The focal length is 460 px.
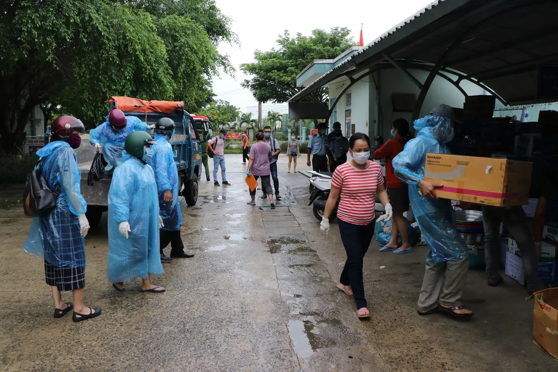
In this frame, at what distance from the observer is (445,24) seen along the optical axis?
512cm

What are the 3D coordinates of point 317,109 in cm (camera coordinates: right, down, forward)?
(121, -237, 1427)

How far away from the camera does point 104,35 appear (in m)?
10.5

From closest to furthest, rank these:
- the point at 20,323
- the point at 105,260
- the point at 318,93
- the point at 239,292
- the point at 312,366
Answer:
the point at 312,366, the point at 20,323, the point at 239,292, the point at 105,260, the point at 318,93

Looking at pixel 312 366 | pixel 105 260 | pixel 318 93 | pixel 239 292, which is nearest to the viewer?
pixel 312 366

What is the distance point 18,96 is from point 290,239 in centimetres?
1351

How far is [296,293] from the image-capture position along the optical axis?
193 inches

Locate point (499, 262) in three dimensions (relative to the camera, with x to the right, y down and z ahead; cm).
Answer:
(259, 90, 538)

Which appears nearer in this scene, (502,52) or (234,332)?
(234,332)

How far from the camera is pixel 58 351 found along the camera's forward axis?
11.8ft

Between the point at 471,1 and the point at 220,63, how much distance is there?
1552 cm

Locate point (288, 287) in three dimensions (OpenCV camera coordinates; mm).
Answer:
(106, 1128, 5090)

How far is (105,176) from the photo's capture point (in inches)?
278

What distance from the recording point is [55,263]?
403 cm

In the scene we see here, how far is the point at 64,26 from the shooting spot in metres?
9.77

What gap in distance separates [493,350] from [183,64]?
1342 cm

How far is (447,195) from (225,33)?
1910cm

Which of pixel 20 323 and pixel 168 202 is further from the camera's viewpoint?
pixel 168 202

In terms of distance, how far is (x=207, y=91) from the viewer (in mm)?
23266

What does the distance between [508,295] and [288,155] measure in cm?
1415

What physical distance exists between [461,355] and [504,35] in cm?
530

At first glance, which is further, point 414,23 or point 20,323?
point 414,23

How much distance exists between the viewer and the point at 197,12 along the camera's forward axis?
781 inches
